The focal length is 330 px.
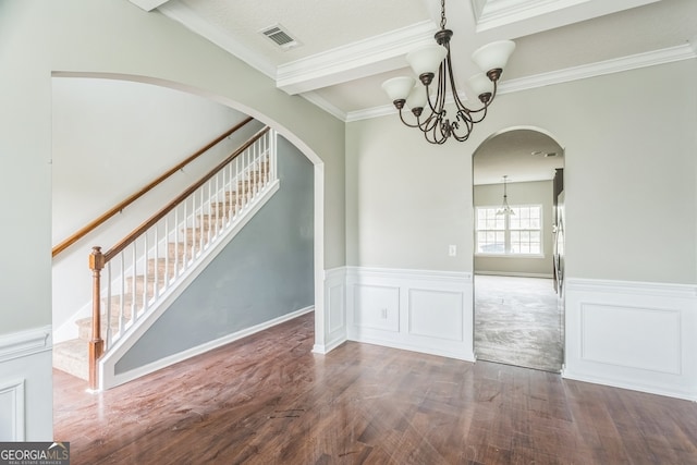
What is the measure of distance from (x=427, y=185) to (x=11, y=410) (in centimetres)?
344

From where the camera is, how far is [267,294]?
14.9 ft

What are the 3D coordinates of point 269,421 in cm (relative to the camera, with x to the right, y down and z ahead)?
(-55, 132, 233)

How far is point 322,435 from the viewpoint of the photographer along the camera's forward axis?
7.14 ft

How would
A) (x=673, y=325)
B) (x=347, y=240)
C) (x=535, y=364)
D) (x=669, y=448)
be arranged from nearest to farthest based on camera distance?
(x=669, y=448), (x=673, y=325), (x=535, y=364), (x=347, y=240)

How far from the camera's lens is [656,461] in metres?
1.93

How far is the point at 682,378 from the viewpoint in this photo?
8.66 feet

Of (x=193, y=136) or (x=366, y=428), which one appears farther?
(x=193, y=136)

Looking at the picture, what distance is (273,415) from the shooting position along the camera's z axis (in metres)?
2.41

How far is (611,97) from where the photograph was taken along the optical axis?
2.86 metres

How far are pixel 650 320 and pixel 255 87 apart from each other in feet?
12.4

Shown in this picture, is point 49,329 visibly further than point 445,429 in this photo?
No

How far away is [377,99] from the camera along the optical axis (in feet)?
11.8

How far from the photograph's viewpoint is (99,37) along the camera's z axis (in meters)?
1.75

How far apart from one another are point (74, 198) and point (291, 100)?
2443mm

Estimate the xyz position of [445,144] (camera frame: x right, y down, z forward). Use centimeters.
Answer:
(103, -93, 352)

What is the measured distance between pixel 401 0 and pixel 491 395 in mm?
2931

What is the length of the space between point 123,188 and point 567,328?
4820mm

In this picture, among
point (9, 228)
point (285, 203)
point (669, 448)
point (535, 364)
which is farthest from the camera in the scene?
point (285, 203)

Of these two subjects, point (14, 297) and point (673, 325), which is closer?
point (14, 297)

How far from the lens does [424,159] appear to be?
365cm

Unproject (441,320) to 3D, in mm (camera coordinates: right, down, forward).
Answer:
(994, 942, 3562)

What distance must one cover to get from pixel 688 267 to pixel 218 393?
390 cm
